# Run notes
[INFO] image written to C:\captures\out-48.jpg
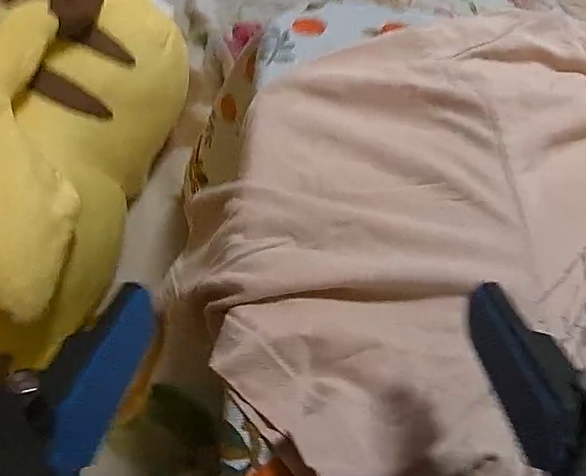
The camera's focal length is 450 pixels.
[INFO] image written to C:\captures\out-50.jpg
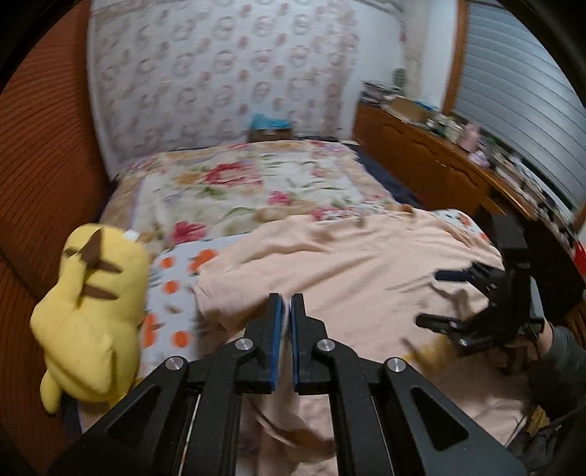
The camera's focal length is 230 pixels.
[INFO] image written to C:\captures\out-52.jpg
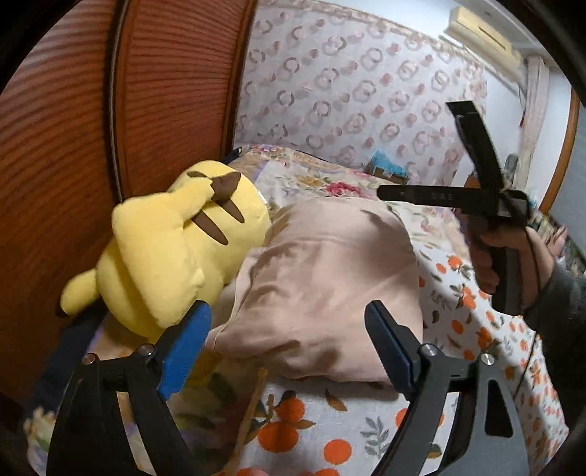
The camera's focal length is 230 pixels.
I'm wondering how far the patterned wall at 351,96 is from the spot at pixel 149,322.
197.7 centimetres
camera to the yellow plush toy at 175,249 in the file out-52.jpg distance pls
28.6 centimetres
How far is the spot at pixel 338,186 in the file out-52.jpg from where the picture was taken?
104.9 centimetres
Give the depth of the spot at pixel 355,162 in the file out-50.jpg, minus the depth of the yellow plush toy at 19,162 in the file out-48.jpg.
93.8 centimetres
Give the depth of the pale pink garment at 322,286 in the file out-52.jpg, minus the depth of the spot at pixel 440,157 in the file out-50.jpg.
-102.0 centimetres
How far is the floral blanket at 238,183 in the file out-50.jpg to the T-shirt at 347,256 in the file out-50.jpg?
73.2 centimetres
